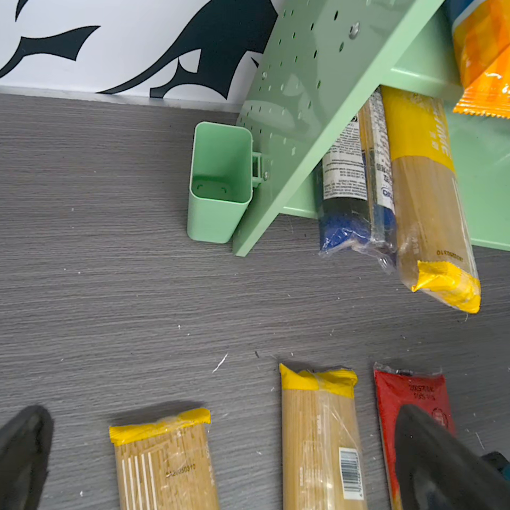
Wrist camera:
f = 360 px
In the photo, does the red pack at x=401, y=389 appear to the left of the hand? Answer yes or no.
no

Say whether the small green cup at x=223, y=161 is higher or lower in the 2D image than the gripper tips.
higher

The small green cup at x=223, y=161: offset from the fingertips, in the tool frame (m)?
right by 0.013 metres / down by 0.042 metres / forward by 0.356 metres

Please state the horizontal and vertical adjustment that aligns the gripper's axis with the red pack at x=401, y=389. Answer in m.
right by 0.211 metres / down by 0.249 metres

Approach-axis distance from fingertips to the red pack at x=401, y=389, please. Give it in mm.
about 217 millimetres

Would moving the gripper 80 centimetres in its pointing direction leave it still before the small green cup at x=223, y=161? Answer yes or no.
no

